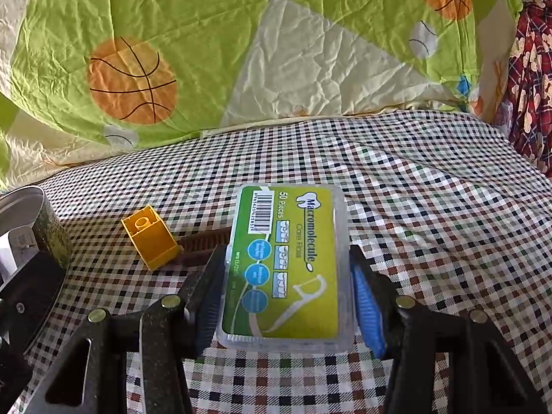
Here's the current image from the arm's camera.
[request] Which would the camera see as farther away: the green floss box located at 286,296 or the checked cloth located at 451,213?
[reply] The checked cloth is further away.
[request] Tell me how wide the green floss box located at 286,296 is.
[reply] Around 5.0 cm, I'd say.
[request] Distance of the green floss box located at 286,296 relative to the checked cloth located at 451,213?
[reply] 20.4 cm or so.
